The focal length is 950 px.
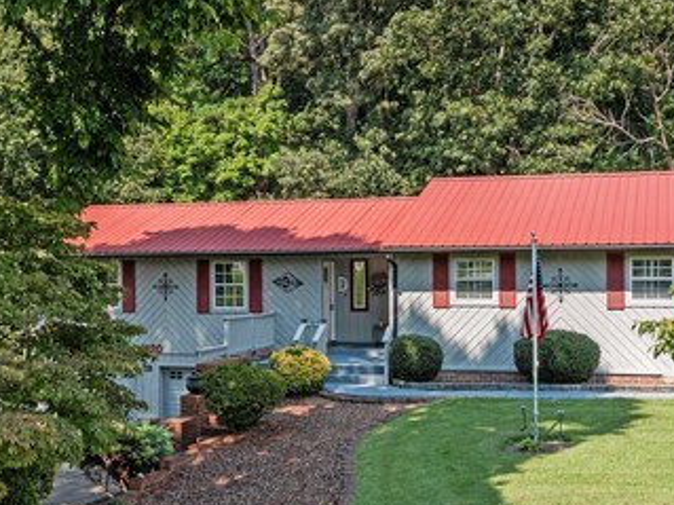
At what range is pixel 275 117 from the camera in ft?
113

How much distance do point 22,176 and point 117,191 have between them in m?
3.52

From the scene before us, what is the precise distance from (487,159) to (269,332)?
11838 millimetres

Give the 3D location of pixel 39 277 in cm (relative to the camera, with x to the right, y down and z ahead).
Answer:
(-277, 24, 880)

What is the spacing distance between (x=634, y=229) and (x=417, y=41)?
1377 centimetres

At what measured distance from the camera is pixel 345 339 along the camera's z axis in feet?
82.3

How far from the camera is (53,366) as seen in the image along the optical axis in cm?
836

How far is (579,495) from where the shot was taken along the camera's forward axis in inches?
426

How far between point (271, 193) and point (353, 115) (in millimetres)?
4324

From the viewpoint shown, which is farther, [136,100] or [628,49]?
[628,49]

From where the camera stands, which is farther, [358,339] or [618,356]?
[358,339]

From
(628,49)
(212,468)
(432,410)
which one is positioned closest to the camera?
(212,468)

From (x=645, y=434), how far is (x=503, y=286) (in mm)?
7333

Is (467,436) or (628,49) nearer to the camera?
(467,436)

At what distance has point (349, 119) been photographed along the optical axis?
3419 centimetres

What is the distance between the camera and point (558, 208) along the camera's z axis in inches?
870

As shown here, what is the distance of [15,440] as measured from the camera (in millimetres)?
7560

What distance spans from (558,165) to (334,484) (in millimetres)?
20365

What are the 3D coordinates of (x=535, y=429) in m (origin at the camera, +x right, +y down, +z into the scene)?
(2.93, 2.62, 13.95)

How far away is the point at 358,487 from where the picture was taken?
12.1m

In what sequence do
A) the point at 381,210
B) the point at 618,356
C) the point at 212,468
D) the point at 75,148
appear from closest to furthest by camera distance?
the point at 75,148, the point at 212,468, the point at 618,356, the point at 381,210

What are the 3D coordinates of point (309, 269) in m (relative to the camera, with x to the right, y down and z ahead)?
(-0.66, 0.41, 22.91)

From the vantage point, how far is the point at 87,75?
10.2 meters
